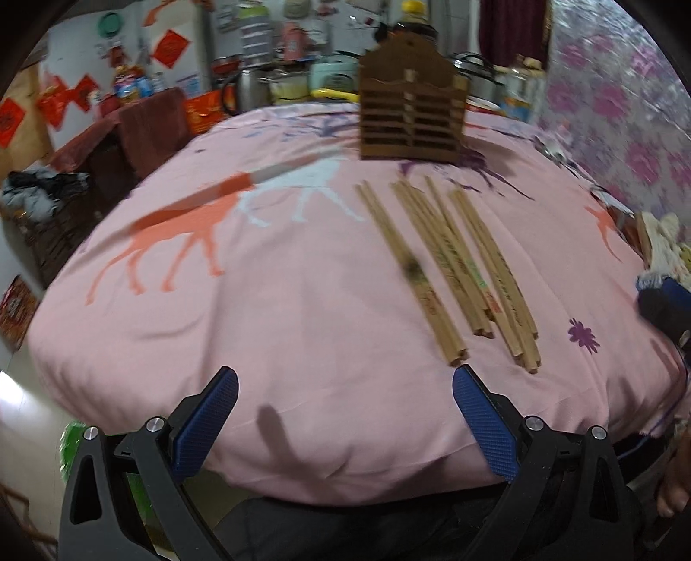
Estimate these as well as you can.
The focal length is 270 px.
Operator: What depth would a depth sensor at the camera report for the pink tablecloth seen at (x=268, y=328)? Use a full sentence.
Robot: Relative to the camera, the pink tablecloth seen at (x=268, y=328) sits at a depth of 15.6 cm.
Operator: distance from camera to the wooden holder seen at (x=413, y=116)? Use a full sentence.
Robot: Relative to the camera, the wooden holder seen at (x=413, y=116) sits at a depth of 28.2 cm.
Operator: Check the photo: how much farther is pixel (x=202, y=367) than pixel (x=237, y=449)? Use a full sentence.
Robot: The depth gap between pixel (x=237, y=449) and the farther pixel (x=202, y=367) is 2.2 cm.
